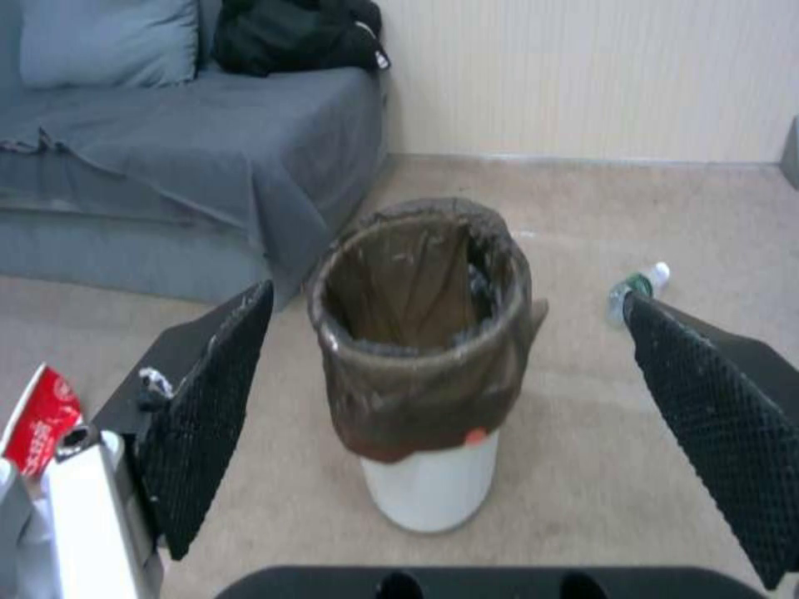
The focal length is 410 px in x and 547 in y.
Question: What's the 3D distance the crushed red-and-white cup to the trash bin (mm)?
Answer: 702

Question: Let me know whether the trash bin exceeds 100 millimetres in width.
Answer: yep

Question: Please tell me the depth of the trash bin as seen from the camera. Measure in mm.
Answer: 390

